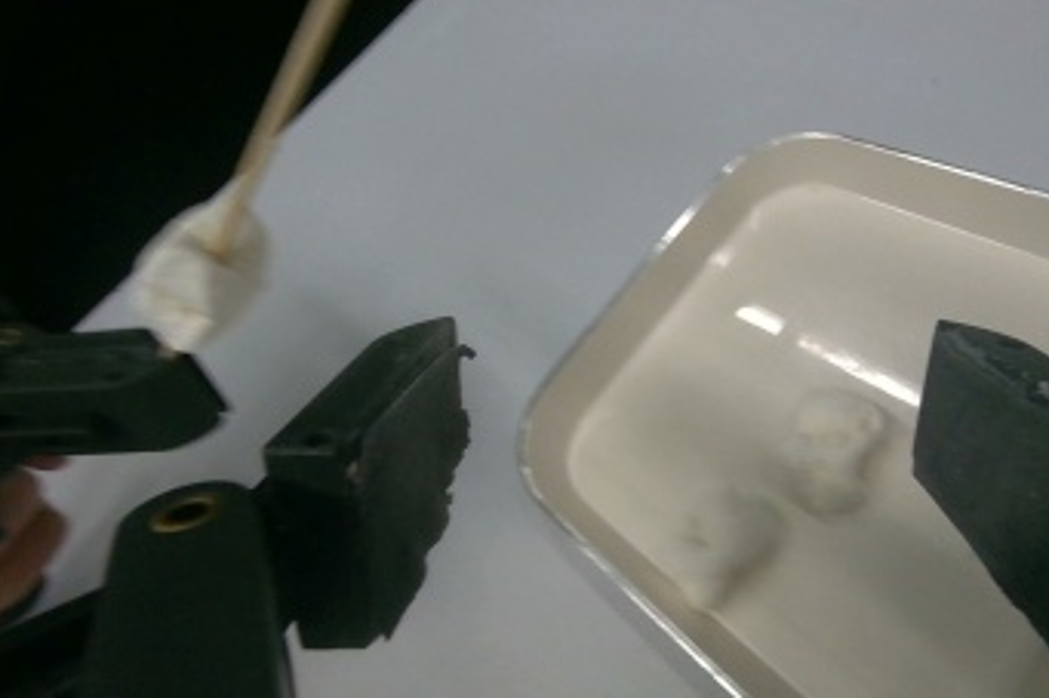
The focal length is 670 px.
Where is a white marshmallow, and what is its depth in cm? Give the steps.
Position in the image: (195, 290)
Edges: (145, 316), (259, 227)
Apparent size = √((259 − 145)² + (316 − 227)²) = 145 px
Physical size ≈ 2.5 cm
Depth = focal length × physical size / apparent size = 670 × 2.5 / 145 = 11.6 cm
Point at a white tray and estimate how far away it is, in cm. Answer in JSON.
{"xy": [847, 244], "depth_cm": 21.7}
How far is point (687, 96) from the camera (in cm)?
29.0
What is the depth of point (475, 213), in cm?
30.6
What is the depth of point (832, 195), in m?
0.23
